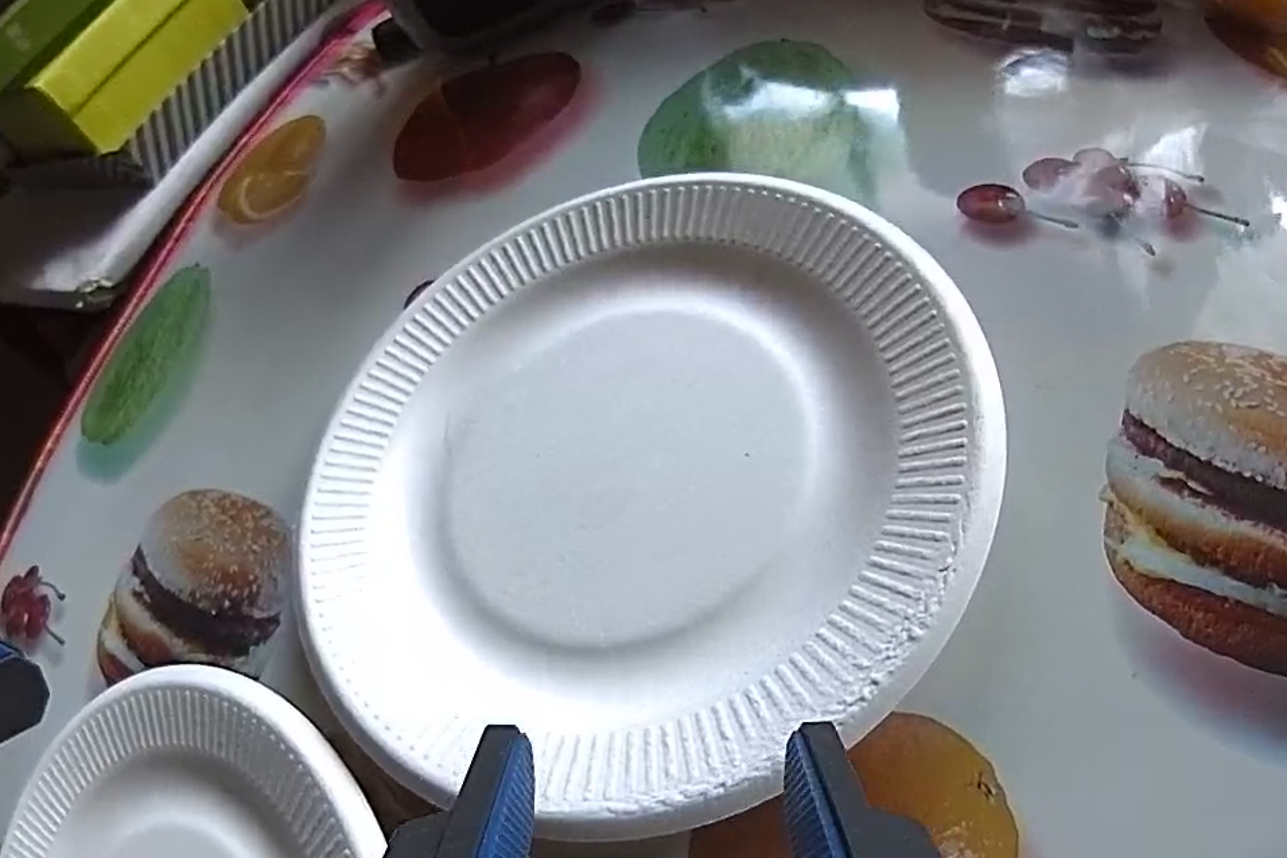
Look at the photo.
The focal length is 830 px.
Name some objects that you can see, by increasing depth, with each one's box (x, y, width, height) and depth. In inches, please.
- white paper plate: [298, 175, 706, 664]; 7.6 in
- orange fruit: [217, 114, 109, 111]; 13.2 in

